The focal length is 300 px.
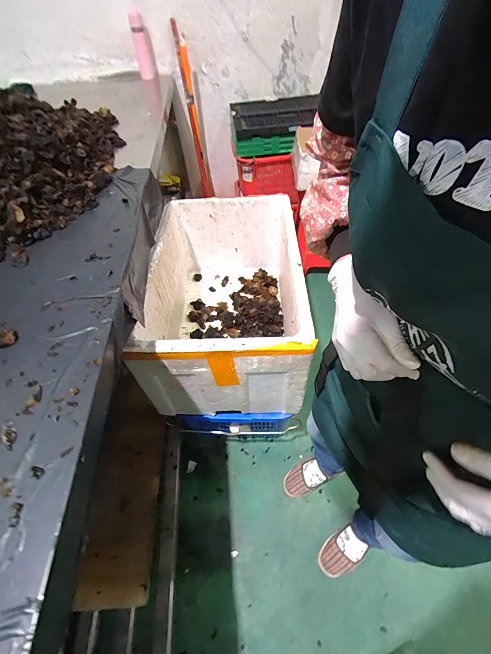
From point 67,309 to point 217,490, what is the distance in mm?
837

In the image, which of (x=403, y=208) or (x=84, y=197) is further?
(x=84, y=197)

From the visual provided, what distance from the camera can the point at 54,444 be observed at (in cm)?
38.3

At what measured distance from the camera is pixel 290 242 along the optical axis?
85.9 centimetres

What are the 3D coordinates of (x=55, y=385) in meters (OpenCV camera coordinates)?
(-0.280, 0.085, 0.435)

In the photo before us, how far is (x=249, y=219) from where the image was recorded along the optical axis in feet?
3.546

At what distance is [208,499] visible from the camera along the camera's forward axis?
3.392 feet

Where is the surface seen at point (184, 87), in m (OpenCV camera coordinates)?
(-0.309, -1.218, 1.504)

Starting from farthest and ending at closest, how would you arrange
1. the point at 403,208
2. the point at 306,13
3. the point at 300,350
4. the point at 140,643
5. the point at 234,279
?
the point at 306,13, the point at 234,279, the point at 140,643, the point at 300,350, the point at 403,208

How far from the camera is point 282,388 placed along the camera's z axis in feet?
2.549

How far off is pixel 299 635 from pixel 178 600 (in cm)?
34.6

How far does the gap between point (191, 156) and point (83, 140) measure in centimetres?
102.1

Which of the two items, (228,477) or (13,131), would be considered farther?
(228,477)

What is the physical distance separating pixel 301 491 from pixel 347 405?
622mm

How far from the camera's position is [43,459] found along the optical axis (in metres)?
0.371

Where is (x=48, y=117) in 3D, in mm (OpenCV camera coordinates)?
(-585, -625, 881)

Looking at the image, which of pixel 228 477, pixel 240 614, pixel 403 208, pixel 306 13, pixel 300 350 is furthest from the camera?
pixel 306 13

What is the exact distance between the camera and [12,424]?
39.9cm

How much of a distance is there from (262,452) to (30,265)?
92.9 cm

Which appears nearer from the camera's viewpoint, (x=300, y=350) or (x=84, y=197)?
(x=300, y=350)

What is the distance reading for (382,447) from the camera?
39.8 centimetres

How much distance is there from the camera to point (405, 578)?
0.860 m

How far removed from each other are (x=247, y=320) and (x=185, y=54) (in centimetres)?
136.8
